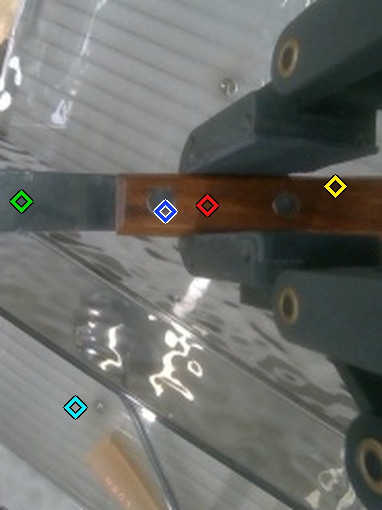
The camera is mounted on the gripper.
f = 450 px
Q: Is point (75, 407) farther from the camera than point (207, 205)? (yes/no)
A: Yes
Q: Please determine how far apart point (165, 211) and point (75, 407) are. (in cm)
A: 22 centimeters
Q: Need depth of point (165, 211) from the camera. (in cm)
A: 8 centimeters
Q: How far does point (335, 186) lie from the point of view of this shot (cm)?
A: 9 centimeters
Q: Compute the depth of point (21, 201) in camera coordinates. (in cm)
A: 8 centimeters
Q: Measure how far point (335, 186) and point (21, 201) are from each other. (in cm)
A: 6 centimeters
